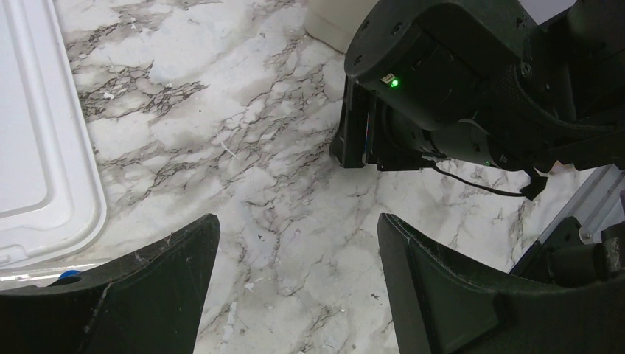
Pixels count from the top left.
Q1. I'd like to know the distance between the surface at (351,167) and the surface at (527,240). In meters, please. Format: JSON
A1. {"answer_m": 0.31}

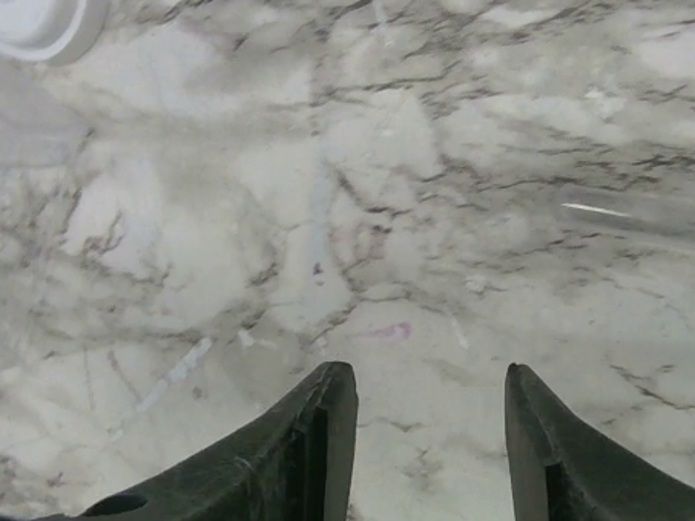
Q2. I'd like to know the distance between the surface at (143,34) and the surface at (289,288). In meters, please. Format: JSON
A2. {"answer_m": 0.11}

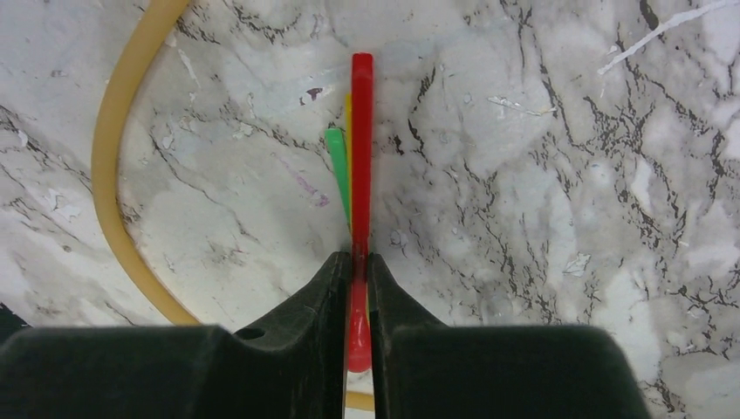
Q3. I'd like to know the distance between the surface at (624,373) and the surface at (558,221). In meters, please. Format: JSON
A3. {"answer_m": 0.11}

